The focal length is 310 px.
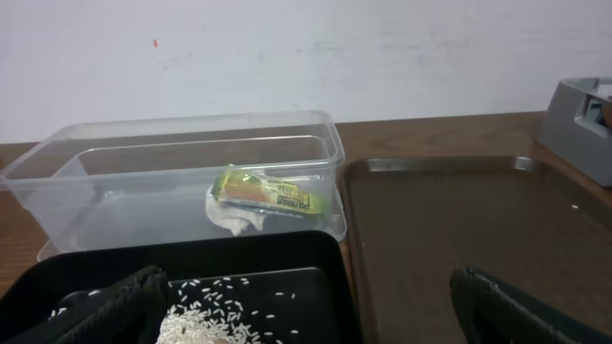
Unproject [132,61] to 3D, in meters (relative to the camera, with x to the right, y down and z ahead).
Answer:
(-0.305, -0.193, 0.532)

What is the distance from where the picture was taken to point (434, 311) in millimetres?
265

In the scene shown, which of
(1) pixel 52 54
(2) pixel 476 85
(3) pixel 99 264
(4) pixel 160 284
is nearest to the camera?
(4) pixel 160 284

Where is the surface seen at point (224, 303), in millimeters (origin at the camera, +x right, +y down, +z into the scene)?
(-75, 116, 276)

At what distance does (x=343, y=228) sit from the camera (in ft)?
1.137

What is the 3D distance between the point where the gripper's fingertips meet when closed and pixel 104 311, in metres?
0.052

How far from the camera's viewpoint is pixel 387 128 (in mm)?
593

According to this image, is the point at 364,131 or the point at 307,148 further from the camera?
the point at 364,131

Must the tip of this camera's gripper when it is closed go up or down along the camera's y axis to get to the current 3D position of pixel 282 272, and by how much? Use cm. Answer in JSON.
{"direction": "down", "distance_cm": 6.4}

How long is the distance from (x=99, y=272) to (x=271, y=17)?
441 millimetres

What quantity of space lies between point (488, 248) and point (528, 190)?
143 mm

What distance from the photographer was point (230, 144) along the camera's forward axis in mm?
423

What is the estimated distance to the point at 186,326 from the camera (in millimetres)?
257

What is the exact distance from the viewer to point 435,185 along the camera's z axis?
422 millimetres

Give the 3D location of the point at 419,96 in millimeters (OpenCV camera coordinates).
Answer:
(218, -150, 610)

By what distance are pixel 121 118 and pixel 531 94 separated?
809 mm

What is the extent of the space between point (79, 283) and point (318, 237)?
0.232 metres

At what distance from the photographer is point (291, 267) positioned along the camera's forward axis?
0.308m

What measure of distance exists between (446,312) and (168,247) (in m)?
0.255

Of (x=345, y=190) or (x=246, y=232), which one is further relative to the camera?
(x=345, y=190)

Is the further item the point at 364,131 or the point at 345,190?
the point at 364,131

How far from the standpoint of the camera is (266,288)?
0.290m

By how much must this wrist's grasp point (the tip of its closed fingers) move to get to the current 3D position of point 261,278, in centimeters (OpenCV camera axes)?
(-4.4, 6.8, 20.4)

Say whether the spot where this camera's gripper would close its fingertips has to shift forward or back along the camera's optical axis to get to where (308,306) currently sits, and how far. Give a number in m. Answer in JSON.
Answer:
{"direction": "forward", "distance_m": 0.177}

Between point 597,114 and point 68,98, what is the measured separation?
847mm

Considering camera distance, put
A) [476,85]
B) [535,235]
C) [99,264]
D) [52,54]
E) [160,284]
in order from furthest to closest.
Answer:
1. [476,85]
2. [52,54]
3. [535,235]
4. [99,264]
5. [160,284]

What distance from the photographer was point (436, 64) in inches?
22.75
